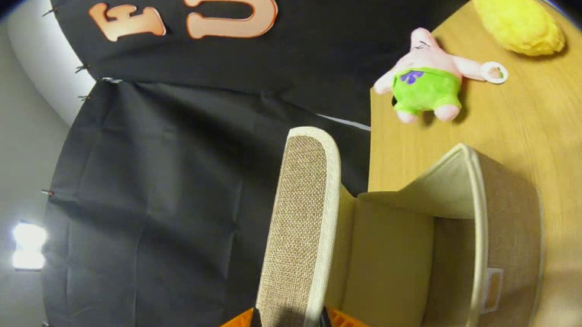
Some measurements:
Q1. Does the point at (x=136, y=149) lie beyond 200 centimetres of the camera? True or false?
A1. false

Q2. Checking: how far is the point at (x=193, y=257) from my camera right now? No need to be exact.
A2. approximately 84 centimetres

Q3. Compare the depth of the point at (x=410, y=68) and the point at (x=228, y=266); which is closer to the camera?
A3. the point at (x=410, y=68)

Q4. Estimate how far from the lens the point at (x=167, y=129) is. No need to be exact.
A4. approximately 97 centimetres

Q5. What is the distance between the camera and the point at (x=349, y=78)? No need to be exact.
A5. approximately 90 centimetres

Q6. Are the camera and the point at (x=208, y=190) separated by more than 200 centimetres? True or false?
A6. false

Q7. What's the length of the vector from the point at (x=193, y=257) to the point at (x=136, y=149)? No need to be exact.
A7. approximately 58 centimetres

